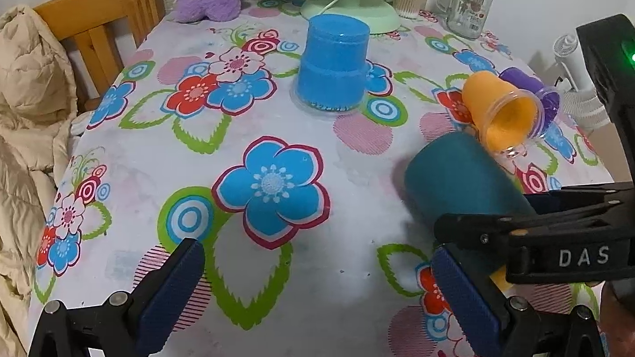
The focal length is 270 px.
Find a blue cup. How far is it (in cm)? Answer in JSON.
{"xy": [334, 71], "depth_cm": 22.1}
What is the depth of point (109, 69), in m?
0.474
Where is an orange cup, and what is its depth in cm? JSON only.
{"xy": [508, 115], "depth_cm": 23.9}
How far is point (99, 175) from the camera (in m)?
0.192
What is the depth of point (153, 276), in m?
0.077
